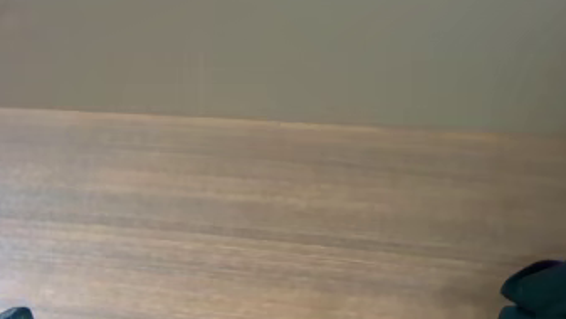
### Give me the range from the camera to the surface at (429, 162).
54.2 cm.

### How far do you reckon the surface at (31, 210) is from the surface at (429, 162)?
37.2 cm.

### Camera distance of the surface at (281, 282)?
39.2 cm.

